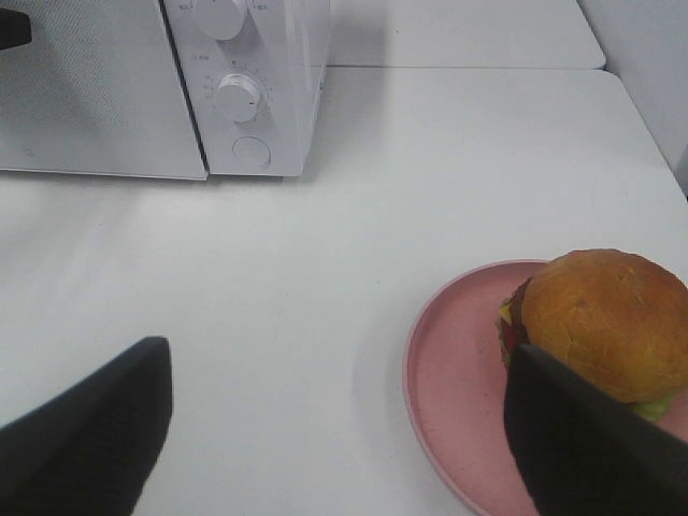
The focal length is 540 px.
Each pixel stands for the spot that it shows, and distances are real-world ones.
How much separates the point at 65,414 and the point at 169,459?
29.6cm

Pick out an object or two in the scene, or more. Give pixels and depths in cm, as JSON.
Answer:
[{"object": "burger", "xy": [597, 324], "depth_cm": 29.8}]

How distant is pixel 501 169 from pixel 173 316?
1.111 ft

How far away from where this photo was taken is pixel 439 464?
319mm

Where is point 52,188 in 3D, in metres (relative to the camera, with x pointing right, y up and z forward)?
(-0.290, 0.049, 0.537)

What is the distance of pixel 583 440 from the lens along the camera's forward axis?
9.0 centimetres

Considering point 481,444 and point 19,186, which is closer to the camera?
point 481,444

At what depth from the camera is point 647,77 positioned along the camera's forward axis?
1.947 ft

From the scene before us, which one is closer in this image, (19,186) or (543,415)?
(543,415)

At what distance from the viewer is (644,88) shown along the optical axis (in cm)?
60.1

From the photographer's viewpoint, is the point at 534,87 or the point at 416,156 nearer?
the point at 416,156

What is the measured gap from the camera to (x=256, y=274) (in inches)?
17.75

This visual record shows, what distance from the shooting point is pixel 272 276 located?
0.450 m

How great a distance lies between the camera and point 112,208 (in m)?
0.514

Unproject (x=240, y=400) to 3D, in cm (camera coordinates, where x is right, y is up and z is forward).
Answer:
(-7.2, -11.2, 37.3)

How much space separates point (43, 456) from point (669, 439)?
9.0 centimetres

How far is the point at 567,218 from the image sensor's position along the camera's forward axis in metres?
0.487

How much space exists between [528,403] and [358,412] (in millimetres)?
270
